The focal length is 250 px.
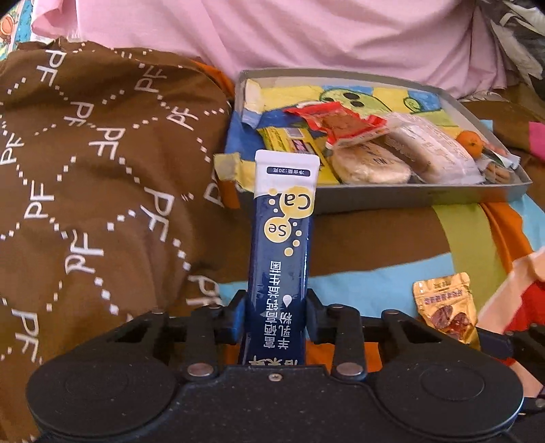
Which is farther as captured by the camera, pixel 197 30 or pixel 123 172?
pixel 197 30

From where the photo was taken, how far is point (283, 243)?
12.2 cm

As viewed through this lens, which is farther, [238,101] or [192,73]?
[238,101]

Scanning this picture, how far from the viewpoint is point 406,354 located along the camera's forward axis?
61 mm

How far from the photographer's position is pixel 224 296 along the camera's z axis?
0.165 metres

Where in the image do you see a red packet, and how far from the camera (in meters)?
[340,123], 0.226 meters

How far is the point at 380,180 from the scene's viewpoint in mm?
186

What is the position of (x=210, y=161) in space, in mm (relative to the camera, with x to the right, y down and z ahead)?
(-53, -60, 198)

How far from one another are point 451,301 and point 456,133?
0.902 feet

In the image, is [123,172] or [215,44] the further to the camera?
[215,44]

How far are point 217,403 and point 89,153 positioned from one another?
0.181 metres

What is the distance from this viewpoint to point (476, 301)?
168 millimetres

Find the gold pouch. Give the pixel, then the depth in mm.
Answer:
(446, 306), 162 mm

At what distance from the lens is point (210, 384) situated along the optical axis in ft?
0.178

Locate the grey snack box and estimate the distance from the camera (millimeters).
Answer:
(391, 197), 189 millimeters

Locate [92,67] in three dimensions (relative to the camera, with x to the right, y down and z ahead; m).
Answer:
(-0.153, -0.140, 0.136)

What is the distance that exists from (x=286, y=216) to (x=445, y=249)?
15.8 cm

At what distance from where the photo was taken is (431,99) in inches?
13.19

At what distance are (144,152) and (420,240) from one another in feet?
0.746

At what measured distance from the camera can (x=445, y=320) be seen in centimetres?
15.7

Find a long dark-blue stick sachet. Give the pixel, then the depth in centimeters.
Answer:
(282,232), 12.2 centimeters
